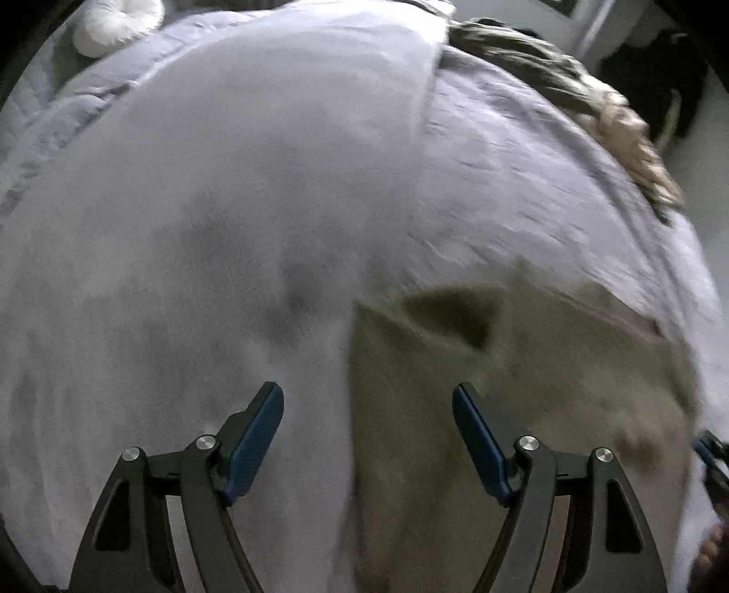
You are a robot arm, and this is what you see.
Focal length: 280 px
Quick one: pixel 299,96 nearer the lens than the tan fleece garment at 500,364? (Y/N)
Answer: N
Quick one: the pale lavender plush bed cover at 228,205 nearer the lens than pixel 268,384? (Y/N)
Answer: N
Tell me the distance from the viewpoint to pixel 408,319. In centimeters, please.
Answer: 15.8 cm
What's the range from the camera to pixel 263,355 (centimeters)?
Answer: 13.0 cm
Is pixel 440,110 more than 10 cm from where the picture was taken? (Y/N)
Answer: Y
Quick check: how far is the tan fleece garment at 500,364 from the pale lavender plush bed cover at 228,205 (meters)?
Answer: 0.185 m
